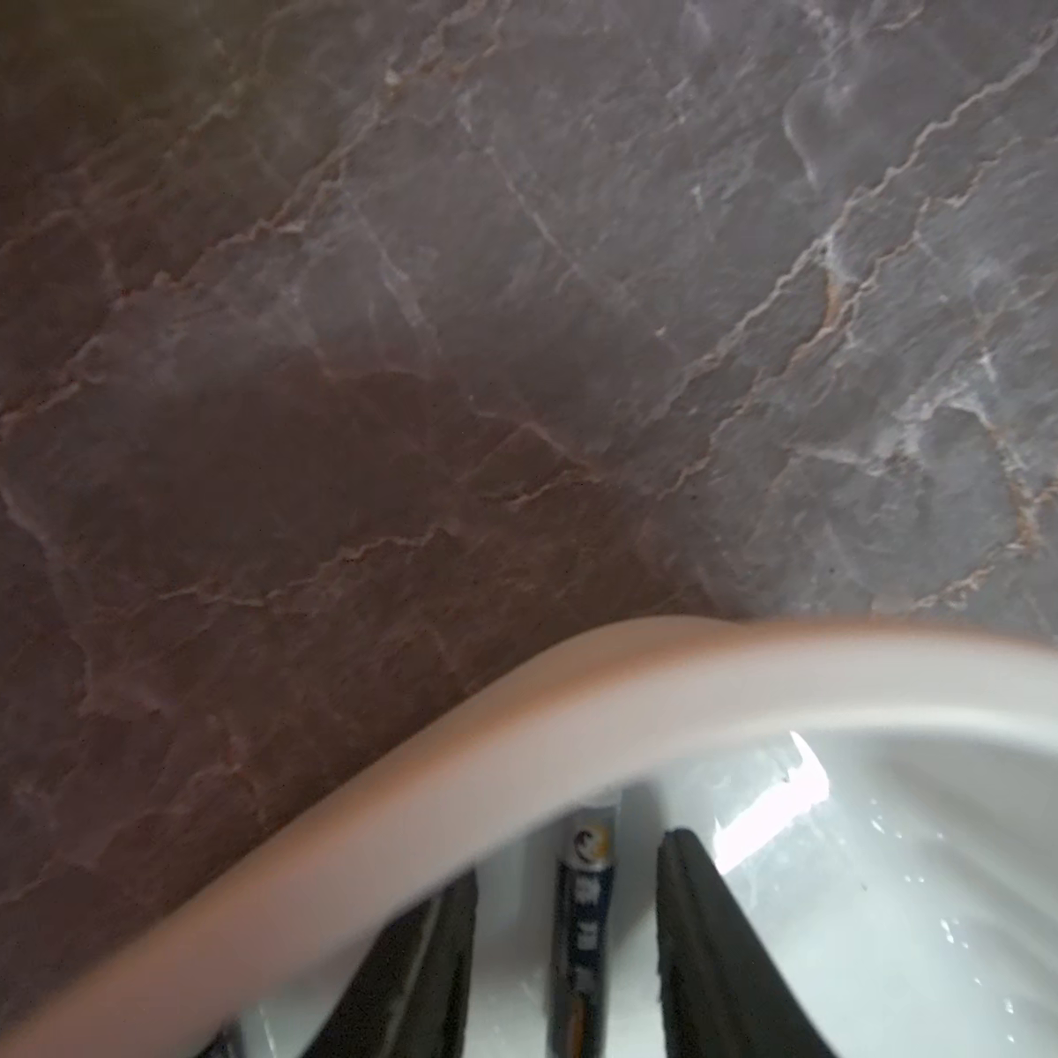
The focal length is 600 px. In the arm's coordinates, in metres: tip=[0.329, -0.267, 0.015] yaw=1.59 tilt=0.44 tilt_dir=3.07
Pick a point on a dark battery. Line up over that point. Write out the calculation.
Dark battery: pixel (581, 916)
Going straight down, the gripper lands at: (566, 858)
Gap right in the image ~ 0.003 m
Gap up in the image ~ -0.008 m
Image right, in the arm's axes = (cos(yaw), sin(yaw)) = (cos(1.59), sin(1.59)) = (-0.019, 1.000)
Image up, in the arm's axes = (-sin(yaw), cos(yaw)) = (-1.000, -0.019)
Move = gap right * image right + gap up * image up = 0.003 * (-0.019, 1.000) + (-0.008) * (-1.000, -0.019) = (0.008, 0.003) m
Target = tip + move = (0.329, -0.267) + (0.008, 0.003) = (0.337, -0.264) m
Length of the move = sqrt(0.008**2 + 0.003**2) = 0.009 m
Lined up to begin with (within 0.02 m)? 0.009 < 0.02, so yes
